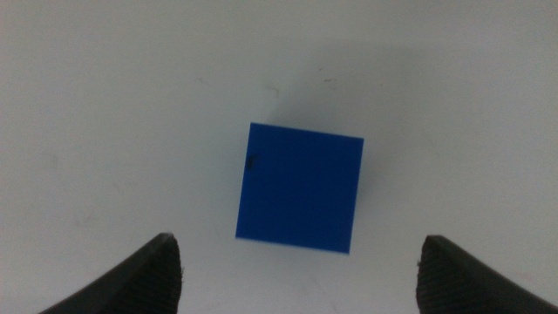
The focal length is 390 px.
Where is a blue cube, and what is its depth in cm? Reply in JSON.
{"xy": [302, 162], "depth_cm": 17.2}
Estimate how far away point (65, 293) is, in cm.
22.3
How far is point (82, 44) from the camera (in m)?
0.23
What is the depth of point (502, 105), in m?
0.22
